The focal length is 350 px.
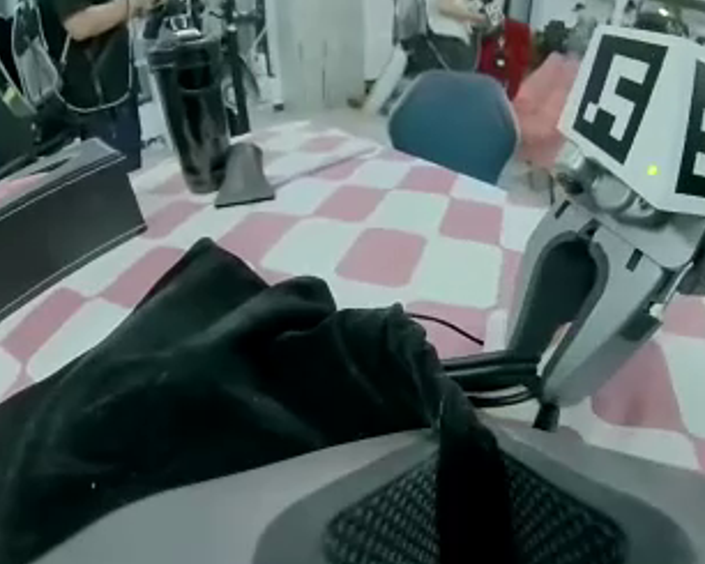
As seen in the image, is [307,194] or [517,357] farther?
[307,194]

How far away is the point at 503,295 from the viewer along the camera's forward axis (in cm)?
26.3

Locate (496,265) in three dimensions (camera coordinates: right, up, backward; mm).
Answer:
(126, 13, -291)

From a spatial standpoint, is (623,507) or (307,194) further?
(307,194)

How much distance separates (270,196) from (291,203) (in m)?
0.03

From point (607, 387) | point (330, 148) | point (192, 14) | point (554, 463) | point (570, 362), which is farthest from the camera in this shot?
point (330, 148)

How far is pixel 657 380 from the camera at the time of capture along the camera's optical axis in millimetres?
175

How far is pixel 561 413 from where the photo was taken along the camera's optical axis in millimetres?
180

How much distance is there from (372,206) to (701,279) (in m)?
0.33

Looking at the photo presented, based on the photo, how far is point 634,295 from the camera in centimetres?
11.9

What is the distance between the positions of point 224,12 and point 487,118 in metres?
1.27

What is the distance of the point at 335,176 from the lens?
0.47 meters

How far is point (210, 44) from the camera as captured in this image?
356 millimetres

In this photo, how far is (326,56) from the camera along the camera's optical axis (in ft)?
11.15

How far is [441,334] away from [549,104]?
222.3 cm

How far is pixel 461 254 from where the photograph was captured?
0.31 metres

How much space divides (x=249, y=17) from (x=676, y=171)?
4.41 meters

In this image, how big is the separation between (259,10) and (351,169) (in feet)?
13.23

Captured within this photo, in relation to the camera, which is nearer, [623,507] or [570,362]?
[623,507]

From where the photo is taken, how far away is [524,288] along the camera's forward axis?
0.20 meters

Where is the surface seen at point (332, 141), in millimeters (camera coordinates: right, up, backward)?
(-41, 235, -577)

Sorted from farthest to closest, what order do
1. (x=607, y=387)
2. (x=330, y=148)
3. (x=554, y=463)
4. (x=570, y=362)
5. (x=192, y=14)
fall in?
(x=330, y=148) > (x=192, y=14) > (x=607, y=387) > (x=570, y=362) > (x=554, y=463)

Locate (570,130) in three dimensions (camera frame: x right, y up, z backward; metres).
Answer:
(0.106, 0.078, -0.142)
